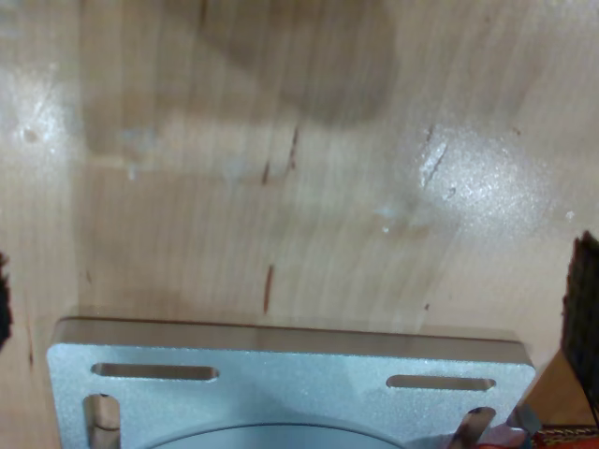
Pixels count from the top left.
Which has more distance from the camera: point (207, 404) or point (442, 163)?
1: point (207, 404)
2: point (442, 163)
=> 1: point (207, 404)
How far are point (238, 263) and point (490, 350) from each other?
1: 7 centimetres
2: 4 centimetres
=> 1: 7 centimetres
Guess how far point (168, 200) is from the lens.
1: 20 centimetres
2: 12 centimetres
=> 2: 12 centimetres
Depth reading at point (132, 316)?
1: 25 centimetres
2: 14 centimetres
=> 2: 14 centimetres
